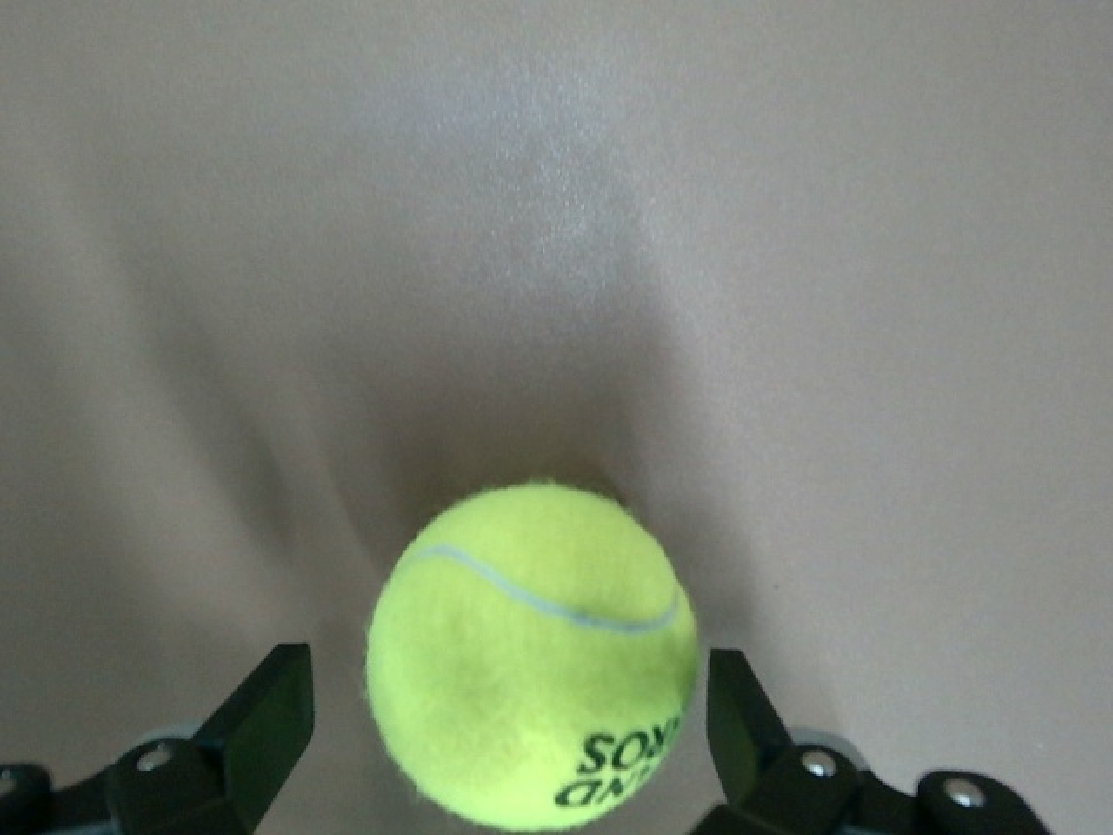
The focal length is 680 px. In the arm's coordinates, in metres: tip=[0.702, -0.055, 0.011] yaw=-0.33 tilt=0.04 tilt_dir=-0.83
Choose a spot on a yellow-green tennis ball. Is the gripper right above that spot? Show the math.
Yellow-green tennis ball: at (534, 653)
Spot straight below the gripper: (516, 665)
Gap right in the image ~ 0.004 m
Gap up in the image ~ 0.030 m
Image right, in the arm's axes = (cos(yaw), sin(yaw)) = (cos(-0.33), sin(-0.33)) = (0.946, -0.324)
Image up, in the arm's axes = (-sin(yaw), cos(yaw)) = (0.324, 0.946)
Move = gap right * image right + gap up * image up = 0.004 * (0.946, -0.324) + 0.030 * (0.324, 0.946) = (0.014, 0.027) m
Target = tip + move = (0.702, -0.055) + (0.014, 0.027) = (0.716, -0.028) m
Distance to move = sqrt(0.014**2 + 0.027**2) = 0.030 m
Lined up (within 0.02 m)? 0.030 >= 0.02, so no
